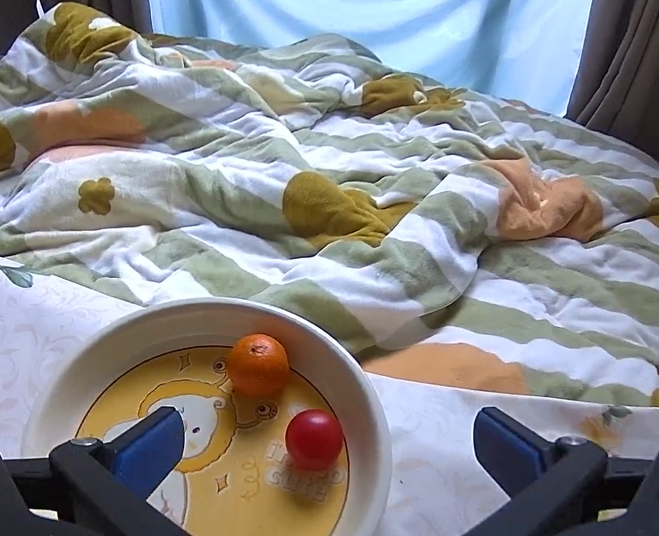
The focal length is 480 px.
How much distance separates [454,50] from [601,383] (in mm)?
1070

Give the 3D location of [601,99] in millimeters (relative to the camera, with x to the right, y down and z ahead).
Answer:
(681, -434, 1044)

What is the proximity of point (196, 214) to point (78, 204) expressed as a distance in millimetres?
188

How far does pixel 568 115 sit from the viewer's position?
1.166m

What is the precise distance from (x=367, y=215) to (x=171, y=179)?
0.290 meters

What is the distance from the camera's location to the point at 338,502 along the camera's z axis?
0.229m

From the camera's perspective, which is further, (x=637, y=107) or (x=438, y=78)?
(x=438, y=78)

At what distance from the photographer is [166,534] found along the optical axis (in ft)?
0.193

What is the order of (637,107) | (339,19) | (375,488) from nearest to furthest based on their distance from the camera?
(375,488) < (637,107) < (339,19)

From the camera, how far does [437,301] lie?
560mm

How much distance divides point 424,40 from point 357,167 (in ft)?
2.222

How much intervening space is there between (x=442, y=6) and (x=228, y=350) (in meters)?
1.213

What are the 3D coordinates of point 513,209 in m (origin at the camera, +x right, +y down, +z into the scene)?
(0.275, -0.090, 0.694)

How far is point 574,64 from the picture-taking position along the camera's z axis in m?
1.158

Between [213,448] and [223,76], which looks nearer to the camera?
[213,448]

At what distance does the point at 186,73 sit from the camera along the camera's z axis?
2.688ft

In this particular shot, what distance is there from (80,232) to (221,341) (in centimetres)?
47.3

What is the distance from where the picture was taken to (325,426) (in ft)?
0.783

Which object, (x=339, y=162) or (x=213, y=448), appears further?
(x=339, y=162)

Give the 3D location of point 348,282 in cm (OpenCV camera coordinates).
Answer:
(2.0, 1.5, 51.5)

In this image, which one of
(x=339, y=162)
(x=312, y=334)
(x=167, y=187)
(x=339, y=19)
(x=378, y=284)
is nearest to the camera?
(x=312, y=334)

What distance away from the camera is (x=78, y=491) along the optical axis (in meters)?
0.069

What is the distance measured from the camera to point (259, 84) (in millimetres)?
913
